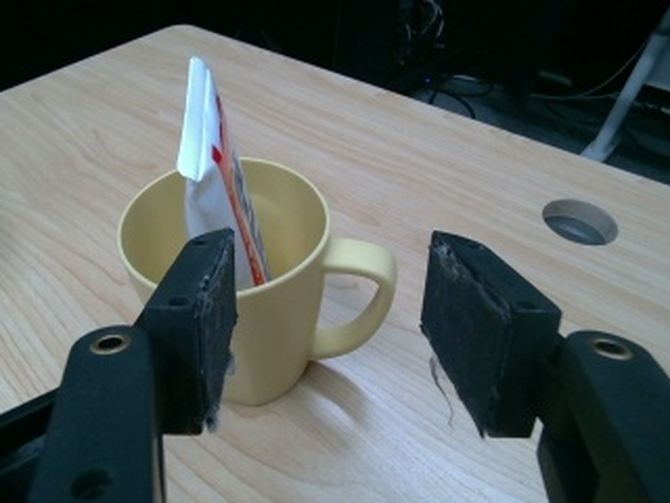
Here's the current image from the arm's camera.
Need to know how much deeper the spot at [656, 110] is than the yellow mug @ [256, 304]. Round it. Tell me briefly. The gap is 62 inches.
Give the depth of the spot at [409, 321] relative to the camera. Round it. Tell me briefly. The depth is 11 inches.
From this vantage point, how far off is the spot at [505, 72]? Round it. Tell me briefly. Somewhere near 62 inches.
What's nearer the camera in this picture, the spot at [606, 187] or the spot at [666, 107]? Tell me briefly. I'd say the spot at [606, 187].
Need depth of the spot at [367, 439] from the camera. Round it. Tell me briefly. Approximately 9 inches.
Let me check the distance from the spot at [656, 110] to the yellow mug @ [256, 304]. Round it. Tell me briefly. Around 80 inches, point to point.
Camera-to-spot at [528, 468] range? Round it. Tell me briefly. Approximately 9 inches.
